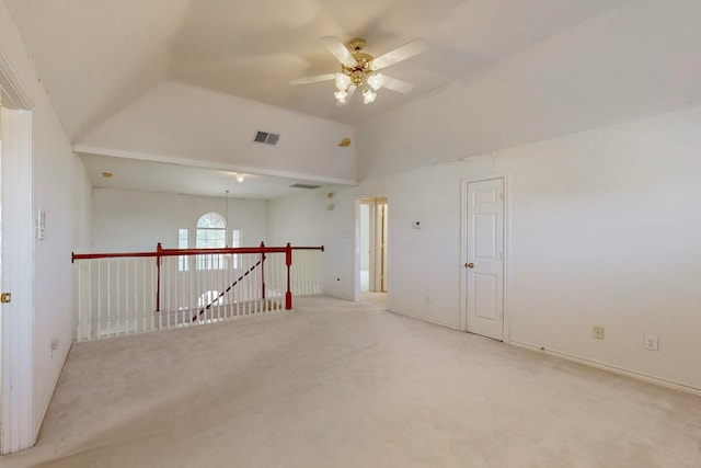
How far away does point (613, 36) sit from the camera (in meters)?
2.44

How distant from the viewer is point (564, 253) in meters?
3.38

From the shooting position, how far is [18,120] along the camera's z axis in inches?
72.3

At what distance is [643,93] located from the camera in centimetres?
272

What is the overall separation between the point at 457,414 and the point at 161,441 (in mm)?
1958

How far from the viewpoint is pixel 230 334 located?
4105mm

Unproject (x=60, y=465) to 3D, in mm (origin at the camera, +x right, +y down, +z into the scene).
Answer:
(-1591, 1270, 1727)

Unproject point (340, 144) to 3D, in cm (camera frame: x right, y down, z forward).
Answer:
(-17, -149, 522)

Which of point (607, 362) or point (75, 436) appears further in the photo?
point (607, 362)

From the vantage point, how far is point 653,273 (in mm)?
2834

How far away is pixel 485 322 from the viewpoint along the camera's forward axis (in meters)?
4.07

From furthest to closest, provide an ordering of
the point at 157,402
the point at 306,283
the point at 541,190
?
the point at 306,283 → the point at 541,190 → the point at 157,402

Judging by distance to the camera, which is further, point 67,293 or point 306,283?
point 306,283

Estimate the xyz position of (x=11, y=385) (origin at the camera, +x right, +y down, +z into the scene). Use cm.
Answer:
(-194, 87, 180)

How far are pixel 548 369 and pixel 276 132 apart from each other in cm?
432

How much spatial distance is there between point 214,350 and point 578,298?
13.1ft

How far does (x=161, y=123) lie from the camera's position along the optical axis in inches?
148

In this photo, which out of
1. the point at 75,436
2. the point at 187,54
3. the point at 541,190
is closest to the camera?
the point at 75,436

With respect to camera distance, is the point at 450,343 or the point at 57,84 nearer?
the point at 57,84

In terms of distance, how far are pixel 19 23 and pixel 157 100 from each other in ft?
6.88

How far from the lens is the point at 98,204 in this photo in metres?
7.41

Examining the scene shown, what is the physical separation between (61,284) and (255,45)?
287 cm

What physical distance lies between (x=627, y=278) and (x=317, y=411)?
10.1 feet
